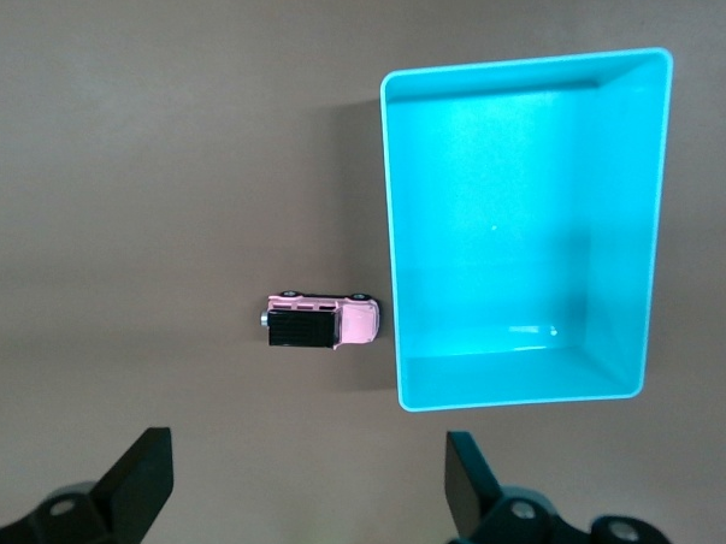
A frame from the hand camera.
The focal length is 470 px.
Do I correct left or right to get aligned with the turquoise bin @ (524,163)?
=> Looks like right.
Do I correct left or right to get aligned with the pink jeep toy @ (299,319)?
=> Looks like left.
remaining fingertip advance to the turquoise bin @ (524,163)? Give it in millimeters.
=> Around 349 millimeters to go.
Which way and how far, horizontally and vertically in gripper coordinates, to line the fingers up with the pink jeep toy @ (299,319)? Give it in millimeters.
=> Move the gripper 34 millimeters left and 32 millimeters down.
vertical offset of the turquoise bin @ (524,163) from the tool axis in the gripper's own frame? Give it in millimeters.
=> Move the gripper 135 millimeters up.
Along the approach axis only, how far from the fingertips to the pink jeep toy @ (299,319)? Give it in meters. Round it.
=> Roughly 0.34 meters.
